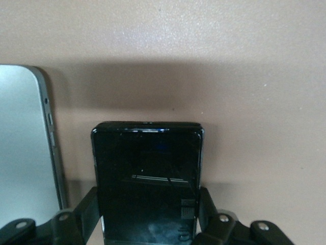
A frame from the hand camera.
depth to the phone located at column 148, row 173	13.1 cm
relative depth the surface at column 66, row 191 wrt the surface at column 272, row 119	2.1 cm
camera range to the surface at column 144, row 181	13.3 cm
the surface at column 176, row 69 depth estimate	12.1 cm
